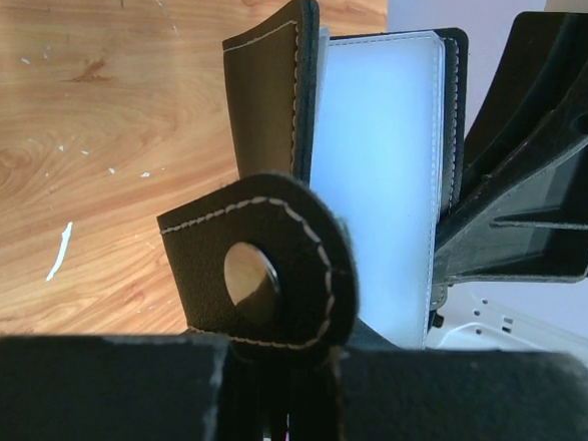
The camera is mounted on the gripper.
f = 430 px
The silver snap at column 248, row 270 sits 7.5 centimetres from the gripper's fingertips.
